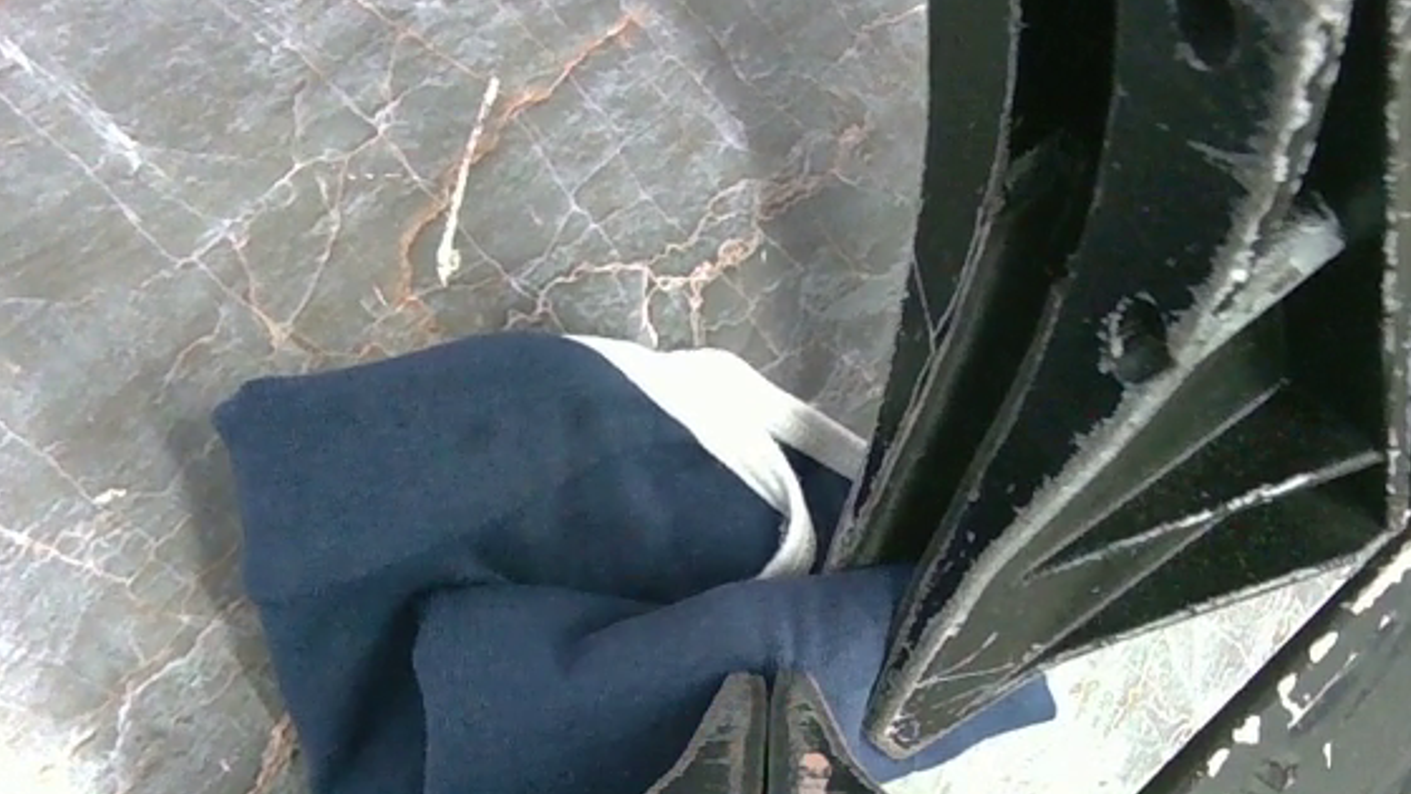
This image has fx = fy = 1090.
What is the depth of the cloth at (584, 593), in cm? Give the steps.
Physical span ≈ 7.8 cm
Endpoints: (272, 655), (817, 548)
Span in pixels = sqrt((817 - 272)^2 + (655 - 548)^2) = 555 px
Depth = focal length * physical span / span in pixels = 1090 * 7.8 / 555 = 15.3 cm
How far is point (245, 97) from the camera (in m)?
0.149
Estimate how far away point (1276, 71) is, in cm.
8.0
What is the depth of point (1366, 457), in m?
0.132
